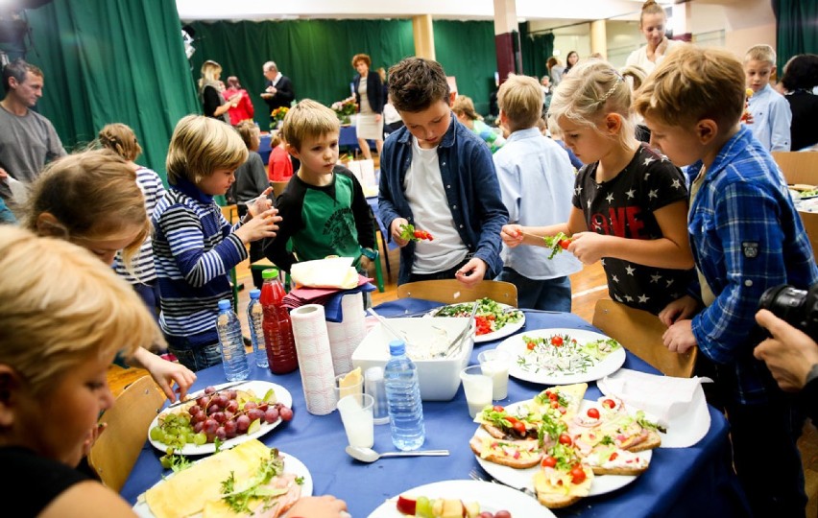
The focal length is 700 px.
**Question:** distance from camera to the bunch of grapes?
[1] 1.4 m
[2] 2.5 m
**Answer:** 1

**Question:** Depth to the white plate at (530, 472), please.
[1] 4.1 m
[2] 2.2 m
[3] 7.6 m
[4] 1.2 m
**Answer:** 4

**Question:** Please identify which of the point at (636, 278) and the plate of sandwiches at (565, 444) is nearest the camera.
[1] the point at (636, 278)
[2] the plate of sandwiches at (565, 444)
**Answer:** 2

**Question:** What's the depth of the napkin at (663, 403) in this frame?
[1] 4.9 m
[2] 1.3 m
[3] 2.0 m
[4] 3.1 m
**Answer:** 2

